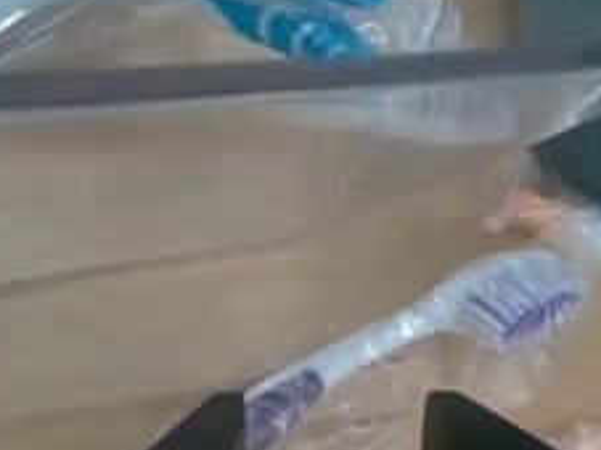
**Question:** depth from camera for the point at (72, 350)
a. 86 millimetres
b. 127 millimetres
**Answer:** b

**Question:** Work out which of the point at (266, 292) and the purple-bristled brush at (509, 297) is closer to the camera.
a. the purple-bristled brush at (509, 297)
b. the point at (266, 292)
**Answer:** b

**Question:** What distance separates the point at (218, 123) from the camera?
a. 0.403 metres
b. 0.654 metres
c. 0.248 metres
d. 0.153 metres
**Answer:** d

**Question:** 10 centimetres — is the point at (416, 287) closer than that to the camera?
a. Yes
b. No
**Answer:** b

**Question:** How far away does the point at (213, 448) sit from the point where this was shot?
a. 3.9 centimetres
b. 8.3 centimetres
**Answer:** b

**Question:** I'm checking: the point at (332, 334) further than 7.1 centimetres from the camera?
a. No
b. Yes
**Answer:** b

